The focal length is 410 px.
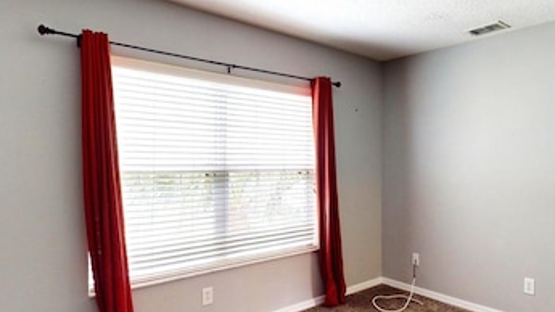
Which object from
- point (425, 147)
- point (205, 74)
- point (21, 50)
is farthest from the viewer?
point (425, 147)

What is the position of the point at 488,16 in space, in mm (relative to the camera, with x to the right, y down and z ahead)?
(1579, -1039, 2823)

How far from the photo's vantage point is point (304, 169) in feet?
12.2

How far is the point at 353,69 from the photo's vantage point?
4.02 m

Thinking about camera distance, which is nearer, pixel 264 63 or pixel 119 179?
pixel 119 179

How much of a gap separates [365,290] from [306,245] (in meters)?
0.93

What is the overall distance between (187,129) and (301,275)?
1622 mm

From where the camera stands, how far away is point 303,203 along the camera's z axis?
372 centimetres

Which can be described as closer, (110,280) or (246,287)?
(110,280)

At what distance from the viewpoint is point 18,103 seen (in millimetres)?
2502

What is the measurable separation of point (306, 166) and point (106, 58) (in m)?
1.82

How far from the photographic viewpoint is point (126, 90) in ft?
9.26

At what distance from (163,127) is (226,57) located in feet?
2.41

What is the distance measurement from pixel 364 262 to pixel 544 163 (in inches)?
79.0

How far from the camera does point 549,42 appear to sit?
2838 millimetres

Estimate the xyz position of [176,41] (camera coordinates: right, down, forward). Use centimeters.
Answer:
(-67, -80, 301)

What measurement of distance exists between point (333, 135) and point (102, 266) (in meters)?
2.12

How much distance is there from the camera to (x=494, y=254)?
3.20m

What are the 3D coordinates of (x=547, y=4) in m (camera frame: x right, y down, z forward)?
(1.86, -1.05, 2.54)

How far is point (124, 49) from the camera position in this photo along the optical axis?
281 centimetres

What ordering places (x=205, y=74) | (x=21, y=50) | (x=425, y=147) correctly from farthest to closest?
(x=425, y=147) > (x=205, y=74) > (x=21, y=50)

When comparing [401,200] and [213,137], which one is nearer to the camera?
[213,137]

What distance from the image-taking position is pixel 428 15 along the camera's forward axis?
9.44 feet
